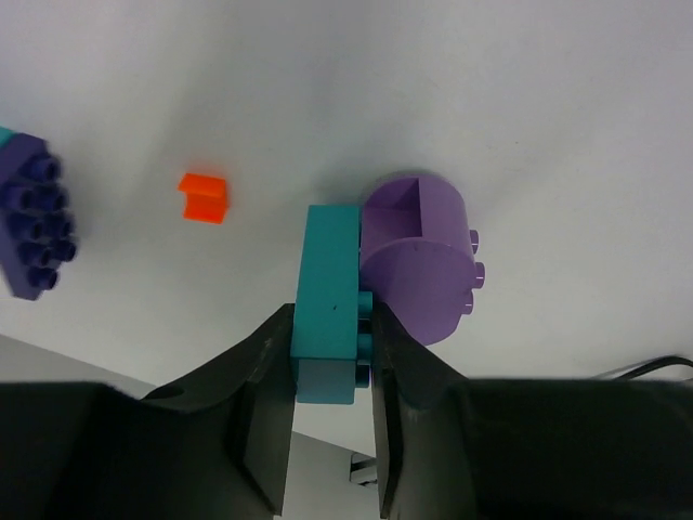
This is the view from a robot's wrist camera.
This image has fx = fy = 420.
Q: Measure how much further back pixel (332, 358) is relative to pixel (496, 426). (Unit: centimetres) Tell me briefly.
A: Pixel (332, 358) is 8.3 cm farther back.
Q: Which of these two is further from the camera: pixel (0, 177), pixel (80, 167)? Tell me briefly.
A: The more distant is pixel (80, 167).
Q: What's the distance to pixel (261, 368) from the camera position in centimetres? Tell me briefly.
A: Around 8.8 cm.
